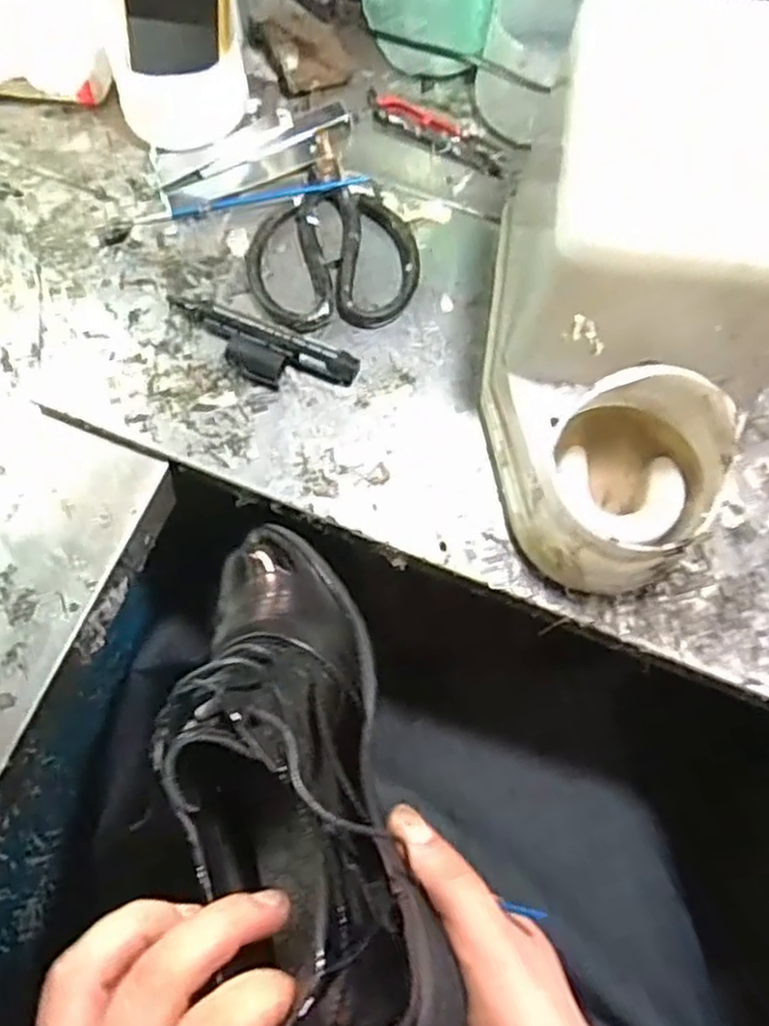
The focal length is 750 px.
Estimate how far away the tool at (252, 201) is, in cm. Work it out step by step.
Edge pixels: (98, 235), (363, 175)
Physical size parallel to the image plane ≈ 18.2 cm
Size in the image = √((363 − 98)² + (235 − 175)²) = 272 px
Distance from the camera = focal length × physical size ÷ size in the image = 750 × 18.2 ÷ 272 = 50.2 cm
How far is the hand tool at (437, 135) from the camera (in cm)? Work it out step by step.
Edge pixels: (368, 99), (507, 163)
Physical size parallel to the image plane ≈ 10.5 cm
Size in the image = √((507 − 368)² + (163 − 99)²) = 153 px
Distance from the camera = focal length × physical size ÷ size in the image = 750 × 10.5 ÷ 153 = 51.5 cm
